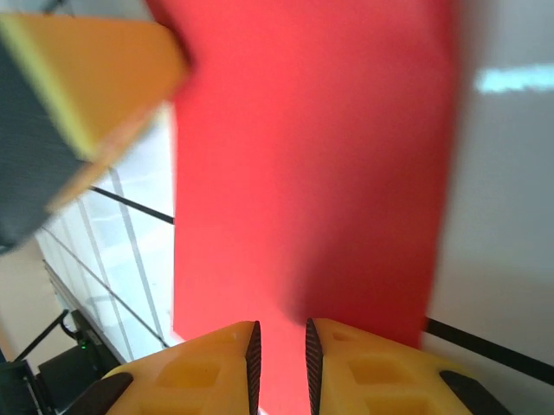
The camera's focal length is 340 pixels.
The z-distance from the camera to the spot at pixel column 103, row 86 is 8.4 cm.
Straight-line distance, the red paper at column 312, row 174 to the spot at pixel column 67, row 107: 6.0 cm.
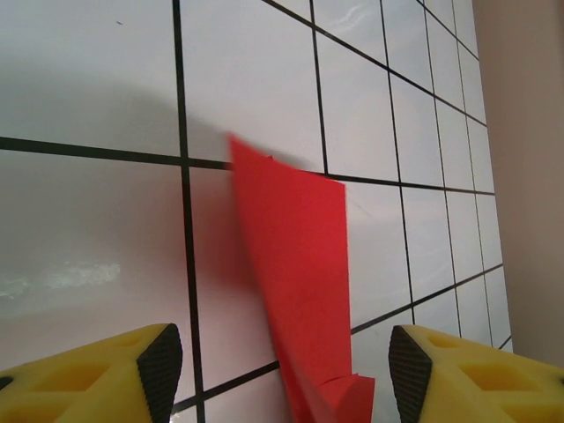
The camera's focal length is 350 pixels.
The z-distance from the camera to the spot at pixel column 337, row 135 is 23.4 cm.
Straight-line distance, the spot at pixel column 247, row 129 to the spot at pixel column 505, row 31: 56.7 cm.
